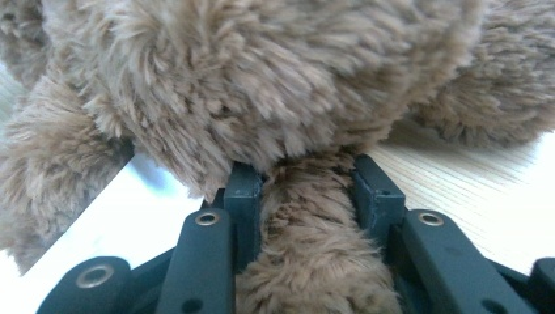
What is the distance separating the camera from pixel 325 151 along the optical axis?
87 mm

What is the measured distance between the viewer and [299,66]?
0.068m

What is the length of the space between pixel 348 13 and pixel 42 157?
11.2cm

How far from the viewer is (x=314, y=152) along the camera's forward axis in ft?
0.284

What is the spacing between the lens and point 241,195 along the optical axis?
0.073 m

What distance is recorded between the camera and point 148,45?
7.4 centimetres

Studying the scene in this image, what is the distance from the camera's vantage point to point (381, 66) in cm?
6.8

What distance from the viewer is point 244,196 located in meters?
0.073

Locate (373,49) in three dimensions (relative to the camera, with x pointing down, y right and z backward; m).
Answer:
(-0.025, 0.022, -0.066)

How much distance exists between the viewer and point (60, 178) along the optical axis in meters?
0.107

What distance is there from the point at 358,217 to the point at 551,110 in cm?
7.1

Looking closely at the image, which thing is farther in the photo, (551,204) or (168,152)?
(551,204)

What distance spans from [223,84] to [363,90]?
36mm

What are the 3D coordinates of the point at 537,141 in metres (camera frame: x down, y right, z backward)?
(-0.007, 0.120, -0.130)

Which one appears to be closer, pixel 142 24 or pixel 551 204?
pixel 142 24

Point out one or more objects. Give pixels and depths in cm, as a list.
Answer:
- brown fur (288, 85): 7.0 cm
- bear (314, 262): 7.3 cm

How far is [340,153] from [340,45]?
0.035 metres

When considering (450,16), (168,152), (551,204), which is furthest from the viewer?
(551,204)
